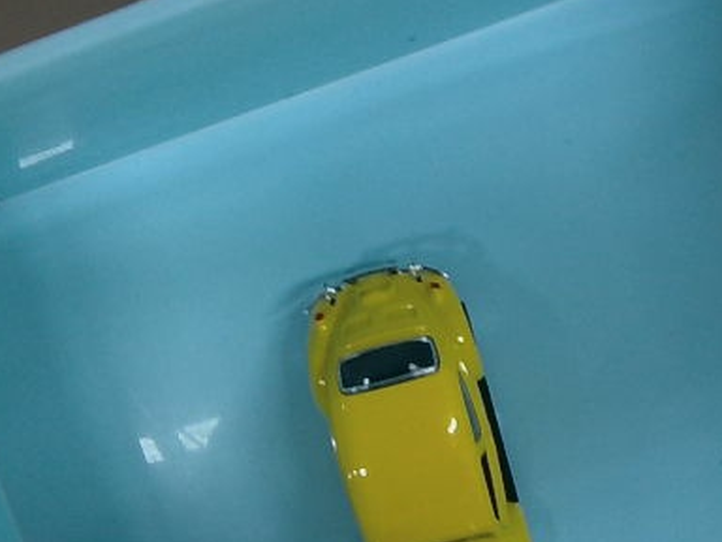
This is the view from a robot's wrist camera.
Which is closer to where the photo was taken from, pixel <382, 200> or pixel <205, 14>? Use a full sentence.

Measured from the camera, the closer of pixel <382, 200> and pixel <205, 14> is pixel <205, 14>.

Give the 3D distance separating pixel <382, 200> and pixel <531, 413>. Use inches. Use a full sentence.

From pixel <382, 200> to pixel <531, 413> it is 3 in.

For the log: distance between pixel <495, 339> and pixel <205, 14> (inches)? Use a full sentence.

The real-world distance between pixel <495, 339> and pixel <205, 14> is approximately 5 in.

